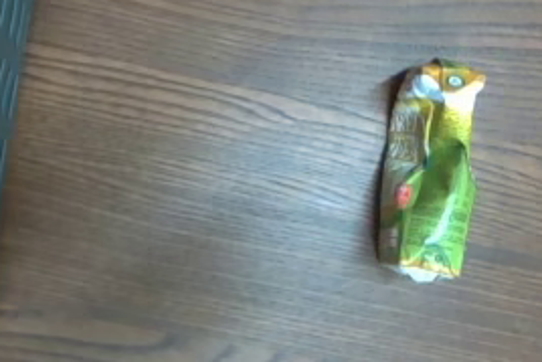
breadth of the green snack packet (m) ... 0.055
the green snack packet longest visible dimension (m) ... 0.136
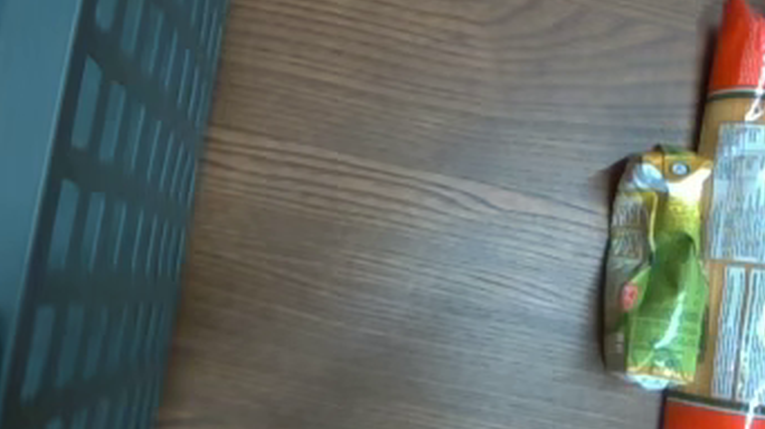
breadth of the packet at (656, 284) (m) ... 0.052
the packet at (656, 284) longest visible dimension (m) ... 0.128
